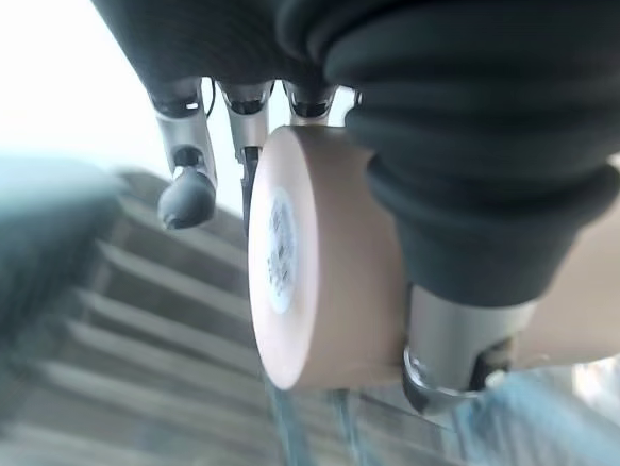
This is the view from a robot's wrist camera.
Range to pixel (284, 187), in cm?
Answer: 9.5 centimetres
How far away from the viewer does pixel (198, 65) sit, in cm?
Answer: 8.7 centimetres
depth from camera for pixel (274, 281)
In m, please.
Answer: 0.101 metres
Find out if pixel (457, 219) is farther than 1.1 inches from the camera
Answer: Yes
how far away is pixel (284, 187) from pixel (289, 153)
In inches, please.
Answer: 0.4 inches
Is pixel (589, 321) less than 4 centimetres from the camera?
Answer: No
